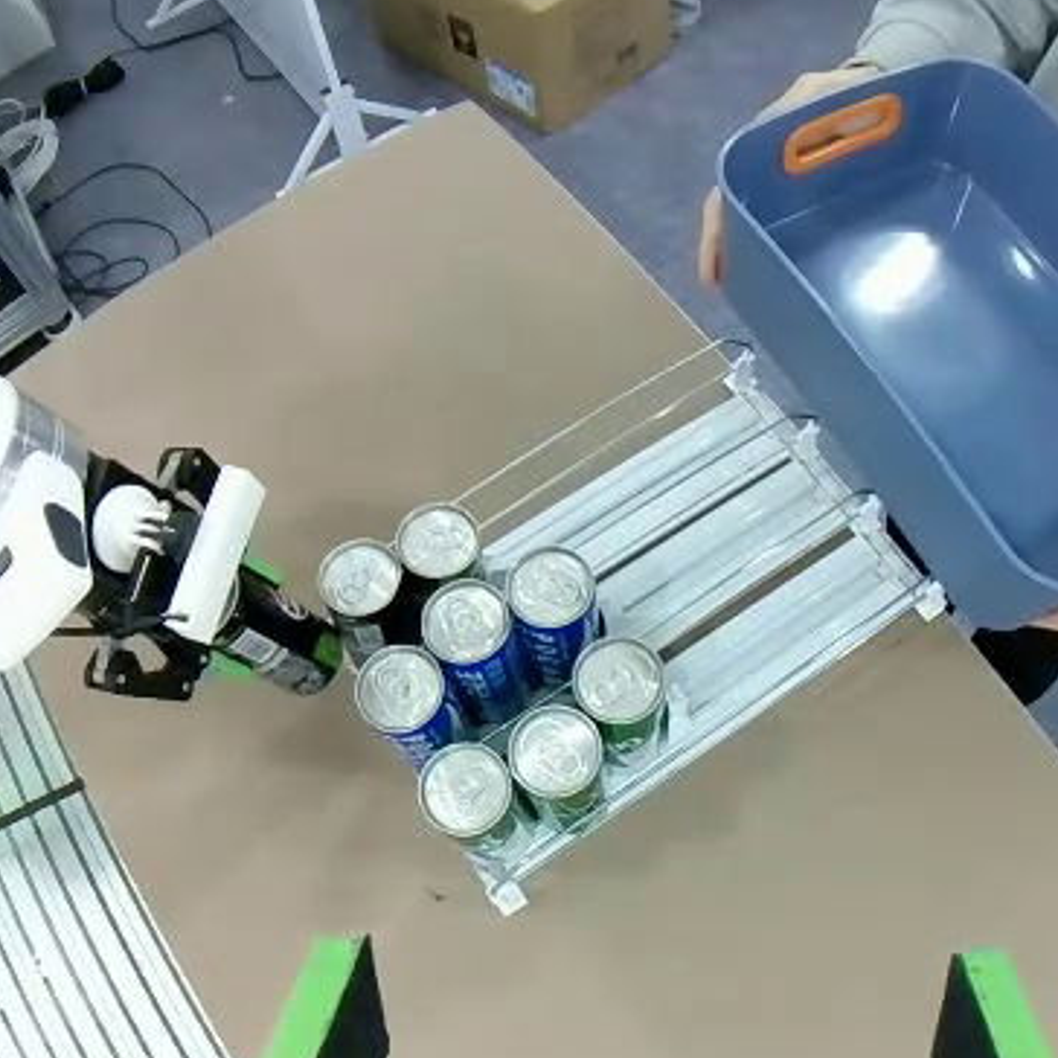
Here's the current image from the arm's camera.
The breadth of the dark can at (550, 579) is about 4.8 centimeters.
From the lens, the gripped green can at (617, 672) is about 57.9 centimeters away.
Looking through the camera, the dark can at (550, 579) is about 59.8 centimeters away.
